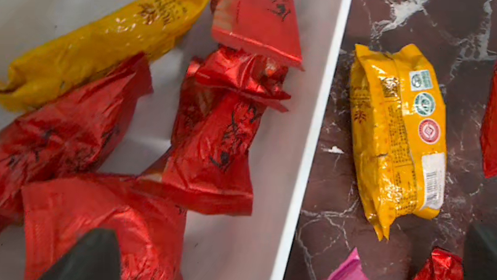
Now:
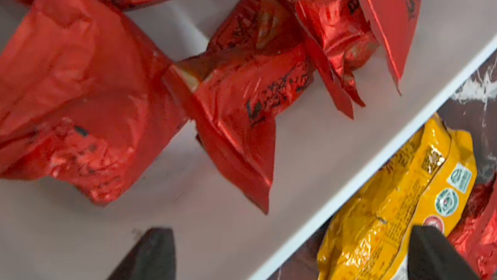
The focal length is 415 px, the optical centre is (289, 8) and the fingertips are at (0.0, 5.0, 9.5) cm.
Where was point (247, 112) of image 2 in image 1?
[214, 165]
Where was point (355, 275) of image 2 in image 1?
[395, 208]
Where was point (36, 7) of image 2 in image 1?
[26, 210]
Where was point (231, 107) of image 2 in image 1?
[195, 171]
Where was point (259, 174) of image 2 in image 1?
[240, 195]
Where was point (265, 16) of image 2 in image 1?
[199, 96]
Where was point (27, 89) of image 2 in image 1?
[54, 257]
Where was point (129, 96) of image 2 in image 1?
[116, 215]
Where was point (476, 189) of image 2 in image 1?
[454, 74]
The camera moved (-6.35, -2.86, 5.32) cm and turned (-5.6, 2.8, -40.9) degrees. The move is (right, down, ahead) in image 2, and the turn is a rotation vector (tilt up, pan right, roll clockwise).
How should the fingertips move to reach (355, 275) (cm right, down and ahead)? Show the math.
In image 1: (395, 208)
Lens distortion: small, but non-square pixels can throw off triangulation
Estimated depth ≈ 21.7 cm
Right of the camera ≈ 3.4 cm
Down from the camera ≈ 13.1 cm
Offset = (right, down, depth) - fingertips = (3.4, 13.1, 21.7) - (0.0, 5.0, 9.5) = (3.4, 8.1, 12.2) cm
Between the fingers? no
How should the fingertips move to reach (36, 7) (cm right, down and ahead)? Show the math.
In image 1: (26, 210)
Lens distortion: small, but non-square pixels can throw off triangulation
Estimated depth ≈ 10.5 cm
Right of the camera = (x - centre x) * depth / focal length = (36 - 289) * 10.5 / 415 = -6.4 cm
Down from the camera = (y - centre y) * depth / focal length = (7 - 8) * 10.5 / 415 = 0.0 cm
Offset = (right, down, depth) - fingertips = (-6.4, 0.0, 10.5) - (0.0, 5.0, 9.5) = (-6.4, -5.0, 1.0) cm
Between the fingers? no
